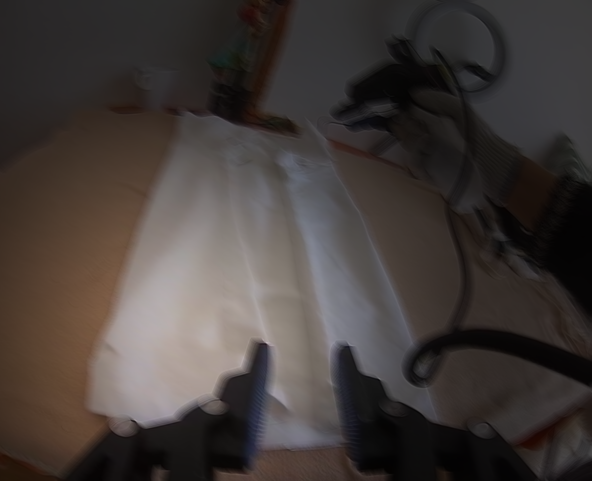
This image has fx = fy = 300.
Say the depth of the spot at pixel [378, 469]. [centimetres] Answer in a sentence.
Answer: The camera depth at the spot at pixel [378, 469] is 5.5 centimetres.
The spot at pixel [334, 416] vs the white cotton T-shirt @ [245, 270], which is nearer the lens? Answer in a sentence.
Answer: Of the spot at pixel [334, 416] and the white cotton T-shirt @ [245, 270], nearest the camera position is the spot at pixel [334, 416].
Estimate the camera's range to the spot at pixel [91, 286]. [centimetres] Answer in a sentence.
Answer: Relative to the camera, the spot at pixel [91, 286] sits at a depth of 17.9 centimetres.
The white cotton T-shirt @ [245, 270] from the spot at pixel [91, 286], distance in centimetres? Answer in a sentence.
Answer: The segment joining the white cotton T-shirt @ [245, 270] and the spot at pixel [91, 286] has a length of 12.4 centimetres.
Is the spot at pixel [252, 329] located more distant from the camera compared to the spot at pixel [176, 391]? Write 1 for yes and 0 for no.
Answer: 1
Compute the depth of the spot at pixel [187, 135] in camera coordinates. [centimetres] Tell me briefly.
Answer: The depth of the spot at pixel [187, 135] is 40.4 centimetres.
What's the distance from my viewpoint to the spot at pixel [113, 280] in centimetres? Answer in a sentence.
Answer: The distance between the lens and the spot at pixel [113, 280] is 19.0 centimetres.
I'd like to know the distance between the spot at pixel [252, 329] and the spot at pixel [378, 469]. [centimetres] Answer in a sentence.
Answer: In the real scene, the spot at pixel [252, 329] and the spot at pixel [378, 469] are separated by 13.8 centimetres, point to point.
